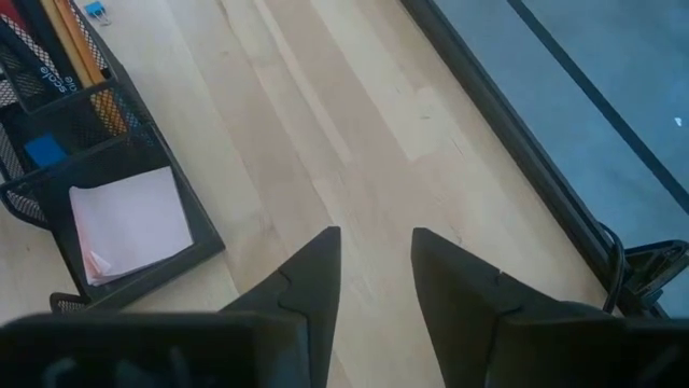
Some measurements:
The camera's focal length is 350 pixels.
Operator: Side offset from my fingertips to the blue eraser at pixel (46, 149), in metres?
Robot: For the blue eraser at pixel (46, 149): 0.241 m left.
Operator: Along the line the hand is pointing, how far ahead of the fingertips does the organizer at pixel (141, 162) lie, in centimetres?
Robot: Roughly 17.2 cm.
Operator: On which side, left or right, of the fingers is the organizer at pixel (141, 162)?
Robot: Left, I think.
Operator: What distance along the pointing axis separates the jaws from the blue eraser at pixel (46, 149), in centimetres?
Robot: Looks like 16.7 cm.
